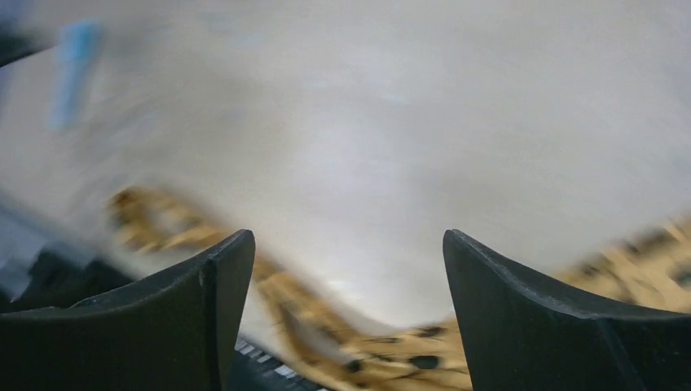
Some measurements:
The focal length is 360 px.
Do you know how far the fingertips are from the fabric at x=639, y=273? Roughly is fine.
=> 0.19 m
